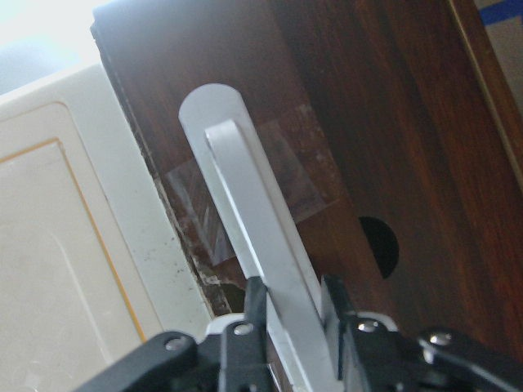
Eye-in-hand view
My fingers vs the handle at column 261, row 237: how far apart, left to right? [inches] left by 0.5
